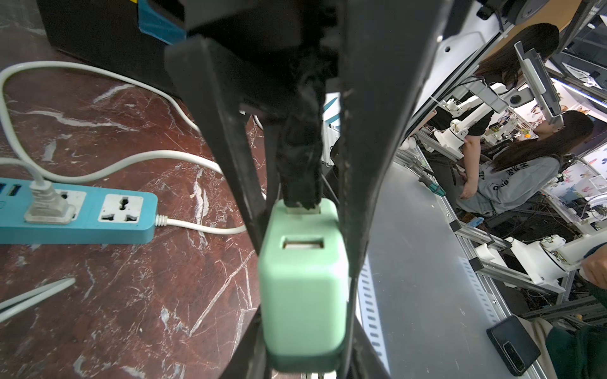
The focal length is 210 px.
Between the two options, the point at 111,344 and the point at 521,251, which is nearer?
the point at 111,344

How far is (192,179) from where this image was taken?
1.103 ft

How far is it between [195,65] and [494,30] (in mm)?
328

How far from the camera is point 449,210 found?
749mm

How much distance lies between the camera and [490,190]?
1.63 m

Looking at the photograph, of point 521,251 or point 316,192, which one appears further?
point 521,251

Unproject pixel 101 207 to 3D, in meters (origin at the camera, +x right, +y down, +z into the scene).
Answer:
(-0.215, 0.019, 0.227)

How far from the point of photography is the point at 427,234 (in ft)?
1.91

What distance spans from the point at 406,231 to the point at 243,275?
1.383 feet

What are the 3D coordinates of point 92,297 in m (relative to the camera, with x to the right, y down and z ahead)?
(-0.205, 0.099, 0.206)

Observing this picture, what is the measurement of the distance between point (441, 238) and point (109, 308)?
707mm

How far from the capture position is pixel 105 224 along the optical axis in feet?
0.72

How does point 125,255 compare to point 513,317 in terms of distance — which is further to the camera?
point 513,317

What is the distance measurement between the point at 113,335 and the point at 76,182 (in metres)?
0.17

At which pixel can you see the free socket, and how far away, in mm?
[122, 208], 241 mm

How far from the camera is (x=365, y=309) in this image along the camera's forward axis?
0.34 meters

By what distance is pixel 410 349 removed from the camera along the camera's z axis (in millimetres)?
340

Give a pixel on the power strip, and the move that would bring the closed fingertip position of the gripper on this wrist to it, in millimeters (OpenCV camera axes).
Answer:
(82, 226), offset (-218, -15, 114)

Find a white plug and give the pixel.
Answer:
[45,204]

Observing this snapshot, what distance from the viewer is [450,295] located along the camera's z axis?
0.47 meters

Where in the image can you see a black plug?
(300,164)
